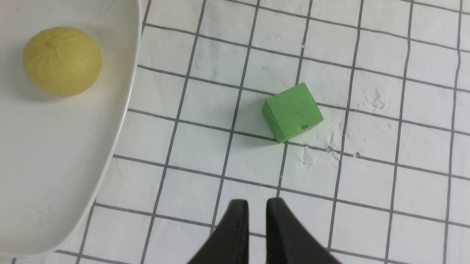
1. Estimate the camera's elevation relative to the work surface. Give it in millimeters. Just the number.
279
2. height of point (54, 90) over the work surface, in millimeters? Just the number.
30
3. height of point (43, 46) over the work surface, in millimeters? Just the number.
44
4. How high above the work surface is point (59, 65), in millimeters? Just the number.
42
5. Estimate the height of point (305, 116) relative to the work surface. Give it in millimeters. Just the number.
36
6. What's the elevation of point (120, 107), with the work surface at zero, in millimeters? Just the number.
16
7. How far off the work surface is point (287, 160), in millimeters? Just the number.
0
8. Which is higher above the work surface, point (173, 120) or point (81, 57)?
point (81, 57)
